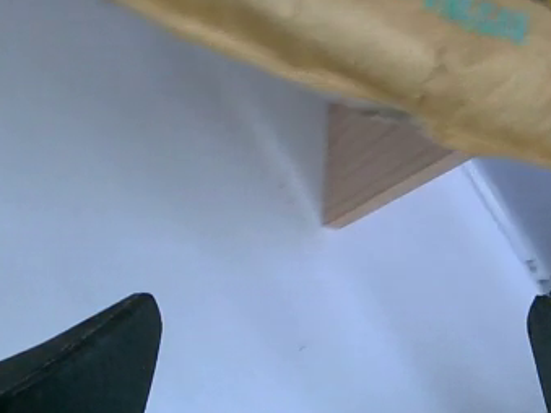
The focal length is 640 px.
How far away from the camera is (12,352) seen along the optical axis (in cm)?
37.3

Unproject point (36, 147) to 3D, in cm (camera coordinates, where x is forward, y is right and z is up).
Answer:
(41.6, -14.7, 3.6)

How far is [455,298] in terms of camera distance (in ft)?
1.716

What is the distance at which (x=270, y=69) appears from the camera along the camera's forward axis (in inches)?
8.36

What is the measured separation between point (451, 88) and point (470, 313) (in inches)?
13.55

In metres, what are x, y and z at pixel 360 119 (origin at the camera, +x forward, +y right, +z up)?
(0.472, 0.064, 0.065)

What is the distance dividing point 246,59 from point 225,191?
256mm

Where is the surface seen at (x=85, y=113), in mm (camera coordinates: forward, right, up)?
(436, -123, 61)

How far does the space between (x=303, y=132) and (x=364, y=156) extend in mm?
71

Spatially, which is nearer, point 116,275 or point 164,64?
point 116,275

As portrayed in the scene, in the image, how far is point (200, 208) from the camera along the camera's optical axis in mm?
449

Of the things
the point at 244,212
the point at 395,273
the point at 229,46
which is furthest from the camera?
the point at 395,273

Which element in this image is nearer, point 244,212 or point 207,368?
point 207,368

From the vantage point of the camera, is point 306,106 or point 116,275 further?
point 306,106

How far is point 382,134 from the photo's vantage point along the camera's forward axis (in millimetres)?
438

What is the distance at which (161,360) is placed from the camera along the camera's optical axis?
0.405 m

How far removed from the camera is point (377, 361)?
472 mm

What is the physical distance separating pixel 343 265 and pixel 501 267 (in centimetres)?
17.0

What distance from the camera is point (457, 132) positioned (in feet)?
0.781

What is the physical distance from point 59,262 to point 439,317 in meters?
0.292

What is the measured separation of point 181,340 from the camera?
0.414 m

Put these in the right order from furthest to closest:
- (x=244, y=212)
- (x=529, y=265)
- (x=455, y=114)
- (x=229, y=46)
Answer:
(x=529, y=265) > (x=244, y=212) > (x=455, y=114) > (x=229, y=46)

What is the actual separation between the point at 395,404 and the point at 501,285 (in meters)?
0.161
